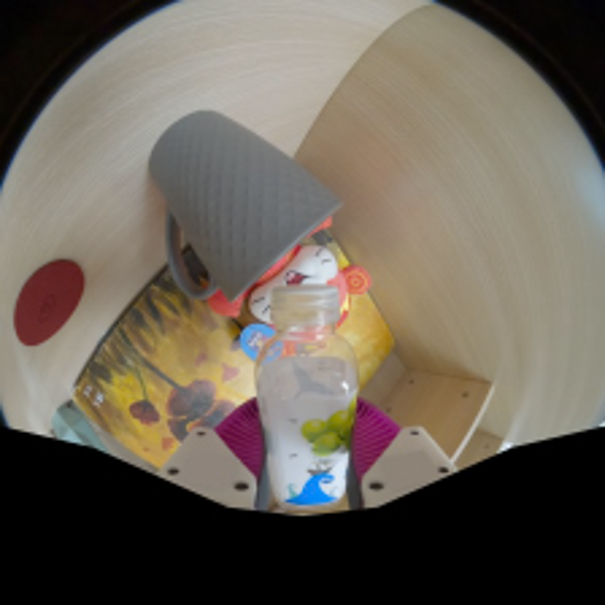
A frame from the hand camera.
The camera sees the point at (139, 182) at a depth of 11.3 cm.
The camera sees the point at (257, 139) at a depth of 10.6 cm.
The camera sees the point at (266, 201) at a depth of 9.5 cm.
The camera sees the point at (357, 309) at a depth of 42.0 cm.
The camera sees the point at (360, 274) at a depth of 29.3 cm.
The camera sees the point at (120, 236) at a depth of 14.1 cm.
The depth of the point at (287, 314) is 11.4 cm.
